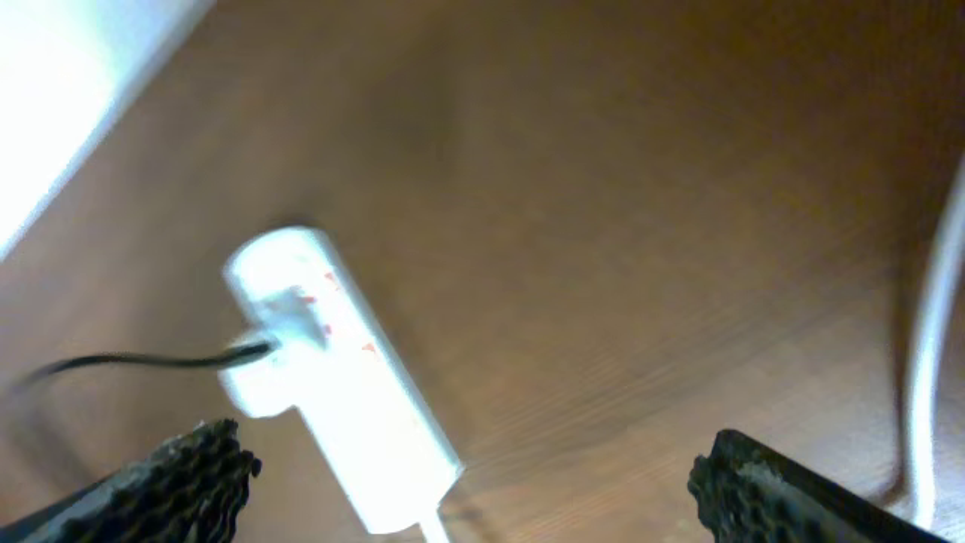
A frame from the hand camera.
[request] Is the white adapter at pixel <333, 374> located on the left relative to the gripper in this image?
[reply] yes
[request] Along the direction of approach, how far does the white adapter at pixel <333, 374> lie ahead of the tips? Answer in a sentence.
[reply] Along the tool axis, the white adapter at pixel <333, 374> sits beyond the tool tip by 18.1 centimeters.
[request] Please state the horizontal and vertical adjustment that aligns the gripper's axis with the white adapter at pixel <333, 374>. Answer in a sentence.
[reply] To line the gripper up with the white adapter at pixel <333, 374> in its own frame, it should move 9.2 centimeters left and 11.7 centimeters down.
